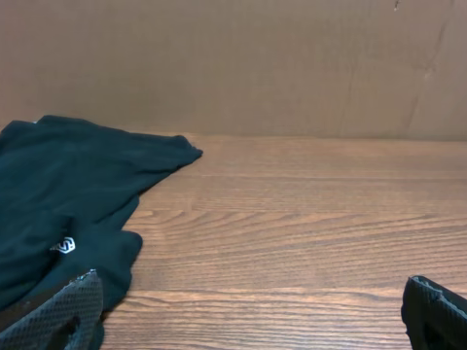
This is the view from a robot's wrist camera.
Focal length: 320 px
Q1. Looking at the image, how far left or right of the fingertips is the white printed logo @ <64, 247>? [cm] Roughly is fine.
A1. left by 18 cm

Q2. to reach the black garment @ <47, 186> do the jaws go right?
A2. no

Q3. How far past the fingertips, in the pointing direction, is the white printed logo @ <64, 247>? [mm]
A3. about 172 mm

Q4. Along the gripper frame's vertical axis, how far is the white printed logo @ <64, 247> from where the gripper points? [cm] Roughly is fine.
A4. down by 12 cm

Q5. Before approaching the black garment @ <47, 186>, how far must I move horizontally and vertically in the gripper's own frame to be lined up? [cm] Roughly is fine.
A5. left by 26 cm / down by 11 cm

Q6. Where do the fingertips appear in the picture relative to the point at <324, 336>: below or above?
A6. above

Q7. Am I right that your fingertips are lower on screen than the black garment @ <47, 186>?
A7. yes

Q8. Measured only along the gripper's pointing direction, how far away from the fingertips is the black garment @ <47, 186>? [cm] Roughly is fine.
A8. about 27 cm

